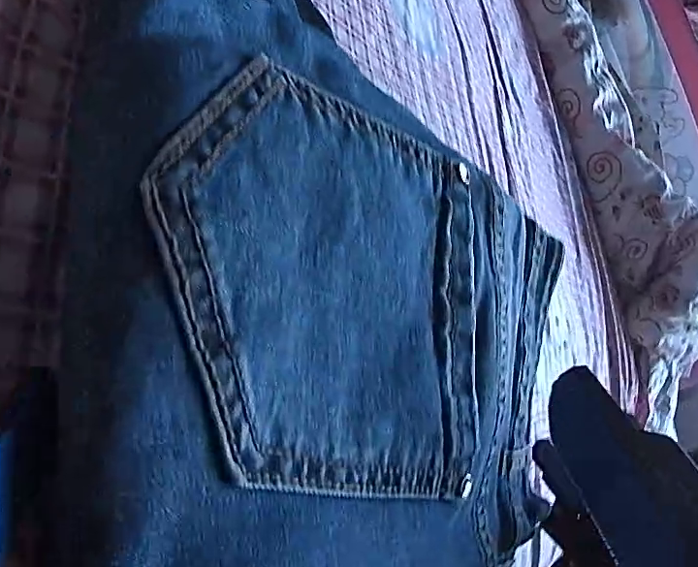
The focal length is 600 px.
[request] I'd like to know which is nearer the camera: pixel <248, 307> or pixel <623, 18>.
[reply] pixel <248, 307>
[request] Can you tell me whether pixel <542, 216> or pixel <461, 329> is closer to the camera?
[reply] pixel <461, 329>
[request] Let me know the depth of pixel <417, 245>. (Unit: mm)
[reply] 184 millimeters
[request] Find the distance between pixel <626, 228> and the camera. (Unit: mm)
[reply] 818 millimeters
